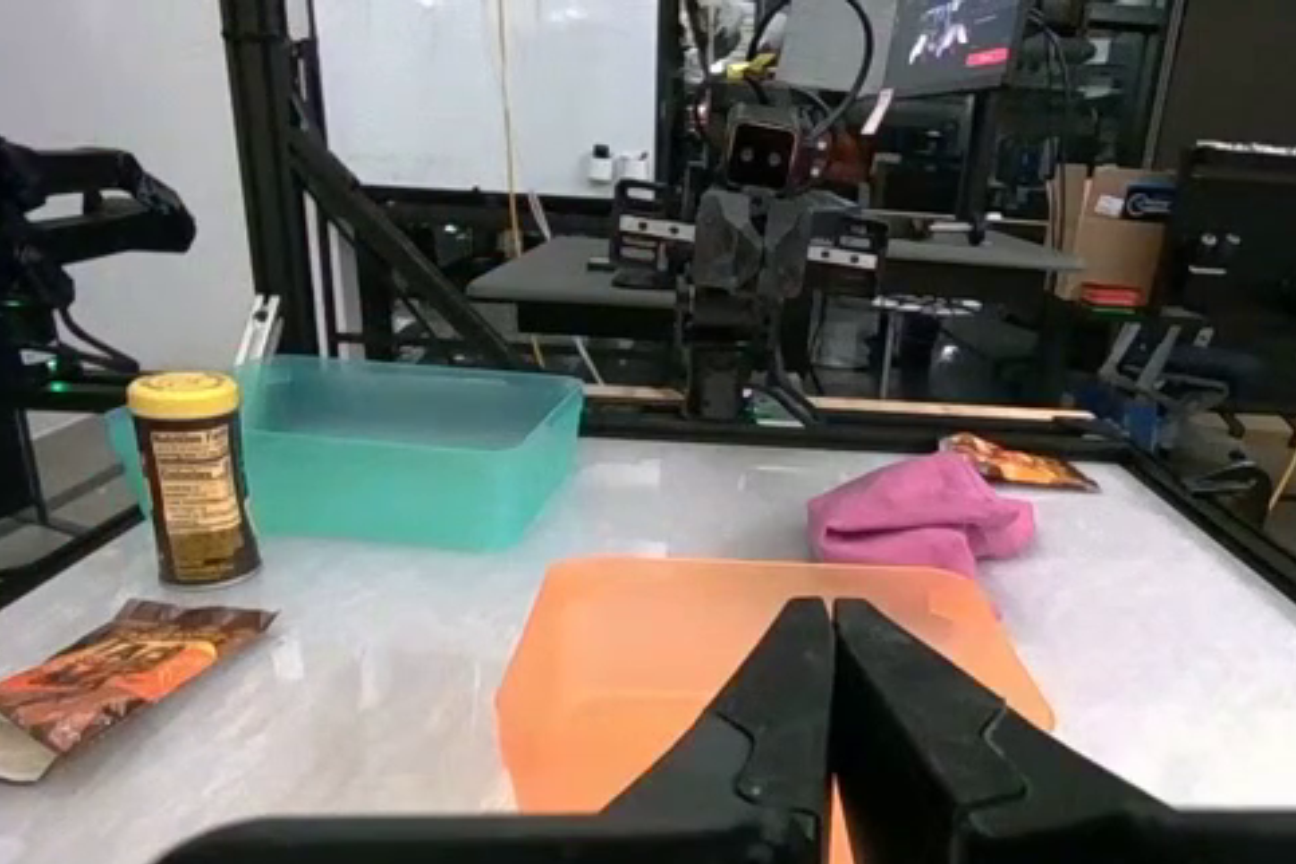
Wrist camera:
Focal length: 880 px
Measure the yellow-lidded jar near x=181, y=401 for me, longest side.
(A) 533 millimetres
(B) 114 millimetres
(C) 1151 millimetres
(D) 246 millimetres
B

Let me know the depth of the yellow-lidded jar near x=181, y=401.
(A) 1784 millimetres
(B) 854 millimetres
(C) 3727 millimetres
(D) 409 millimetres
D

